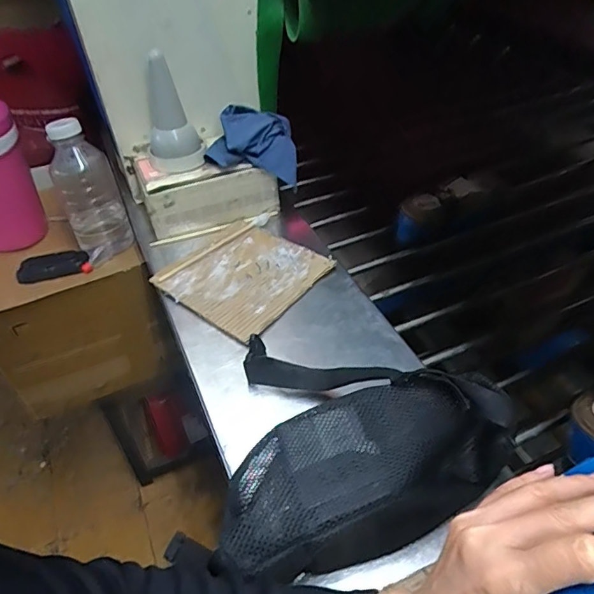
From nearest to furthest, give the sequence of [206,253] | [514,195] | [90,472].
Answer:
[206,253]
[514,195]
[90,472]

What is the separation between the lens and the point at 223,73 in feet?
2.593

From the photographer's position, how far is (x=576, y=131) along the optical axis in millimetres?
1020

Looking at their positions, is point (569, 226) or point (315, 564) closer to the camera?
point (315, 564)

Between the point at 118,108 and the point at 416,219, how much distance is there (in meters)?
0.490

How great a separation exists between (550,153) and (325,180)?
1.511 ft

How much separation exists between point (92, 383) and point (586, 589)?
3.005 feet

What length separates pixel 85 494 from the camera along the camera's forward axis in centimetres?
130.3

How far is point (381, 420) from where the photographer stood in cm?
41.9

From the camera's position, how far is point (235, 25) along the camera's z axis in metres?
0.742

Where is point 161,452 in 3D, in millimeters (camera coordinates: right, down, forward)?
(-346, 398, 1270)

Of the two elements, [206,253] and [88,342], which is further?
[88,342]

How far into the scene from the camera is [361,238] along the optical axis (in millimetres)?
806

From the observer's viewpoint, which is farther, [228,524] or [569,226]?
[569,226]

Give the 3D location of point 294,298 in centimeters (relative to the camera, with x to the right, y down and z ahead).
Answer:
(-0.3, 0.2, 63.9)

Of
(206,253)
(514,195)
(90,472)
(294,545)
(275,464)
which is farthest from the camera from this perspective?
(90,472)

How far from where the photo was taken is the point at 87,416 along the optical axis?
143.3cm

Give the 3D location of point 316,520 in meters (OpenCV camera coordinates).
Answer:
(0.014, 0.159, 0.355)

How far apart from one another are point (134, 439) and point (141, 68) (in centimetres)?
89.8

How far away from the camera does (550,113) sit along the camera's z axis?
3.375 feet

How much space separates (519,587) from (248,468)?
243mm

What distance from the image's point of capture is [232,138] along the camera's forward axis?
2.343 ft

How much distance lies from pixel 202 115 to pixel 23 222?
0.427 m
